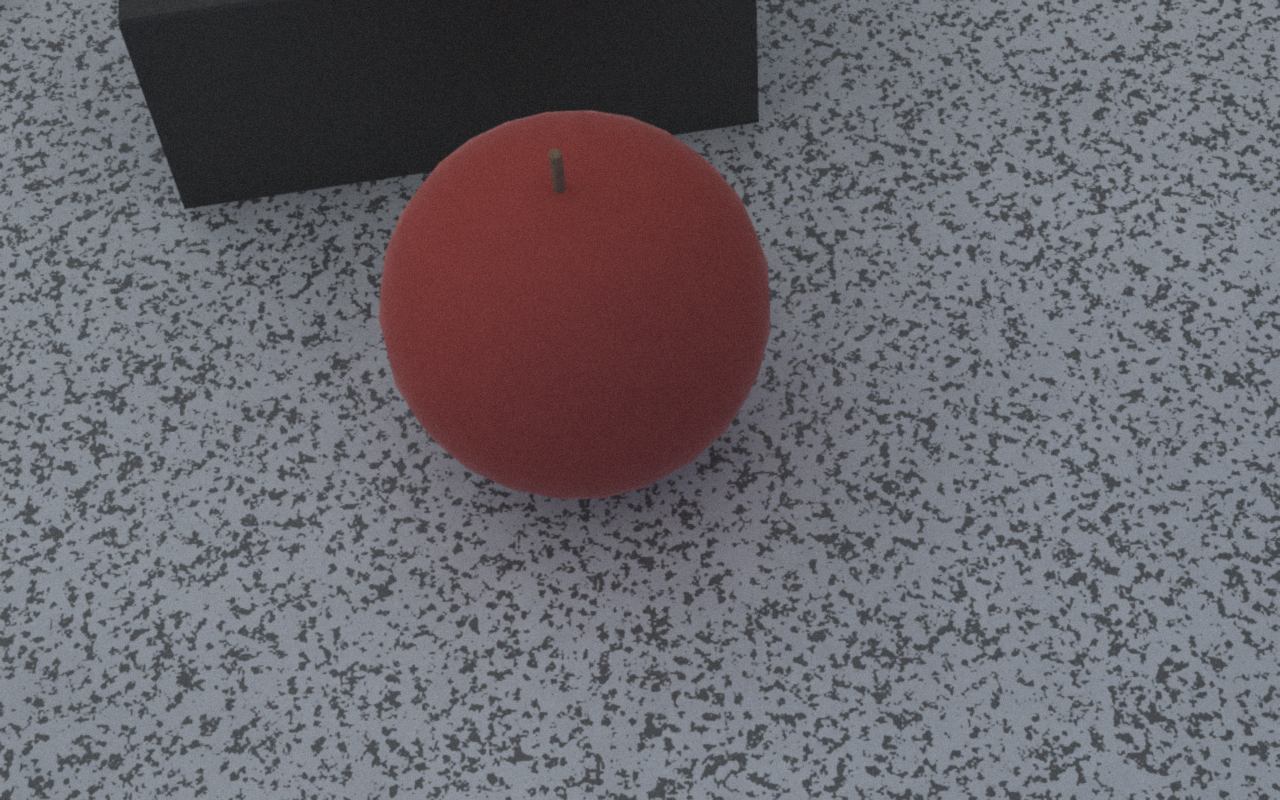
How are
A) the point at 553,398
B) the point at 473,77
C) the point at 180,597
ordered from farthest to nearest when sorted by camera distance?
1. the point at 473,77
2. the point at 180,597
3. the point at 553,398

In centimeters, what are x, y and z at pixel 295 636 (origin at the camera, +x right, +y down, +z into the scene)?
(-7.1, 4.9, 44.8)

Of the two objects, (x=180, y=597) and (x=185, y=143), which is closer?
(x=180, y=597)

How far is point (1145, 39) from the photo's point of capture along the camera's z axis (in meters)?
0.529

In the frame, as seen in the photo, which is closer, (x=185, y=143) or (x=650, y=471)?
(x=650, y=471)

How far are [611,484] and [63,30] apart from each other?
0.709ft

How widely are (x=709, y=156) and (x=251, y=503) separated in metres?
0.137

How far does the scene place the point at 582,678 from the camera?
0.438 meters

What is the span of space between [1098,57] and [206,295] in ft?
0.724

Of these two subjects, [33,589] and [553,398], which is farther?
[33,589]

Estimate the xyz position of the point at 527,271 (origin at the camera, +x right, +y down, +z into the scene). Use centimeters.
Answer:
(-2.1, -2.4, 40.8)

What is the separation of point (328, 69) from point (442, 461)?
0.092m

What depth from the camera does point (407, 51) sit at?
48.3cm

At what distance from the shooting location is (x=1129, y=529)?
1.479ft

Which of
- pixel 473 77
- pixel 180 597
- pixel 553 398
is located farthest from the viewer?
pixel 473 77

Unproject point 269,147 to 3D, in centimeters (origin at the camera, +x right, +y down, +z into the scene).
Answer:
(-8.6, -5.8, 50.1)

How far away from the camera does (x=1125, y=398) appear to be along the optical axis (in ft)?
1.540

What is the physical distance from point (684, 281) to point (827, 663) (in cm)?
8.5

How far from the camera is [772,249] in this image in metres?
0.498

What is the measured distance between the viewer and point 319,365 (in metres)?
0.487

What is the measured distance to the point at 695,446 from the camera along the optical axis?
43.2 cm

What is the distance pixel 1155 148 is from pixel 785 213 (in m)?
0.089

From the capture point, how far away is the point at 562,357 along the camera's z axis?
0.408 metres
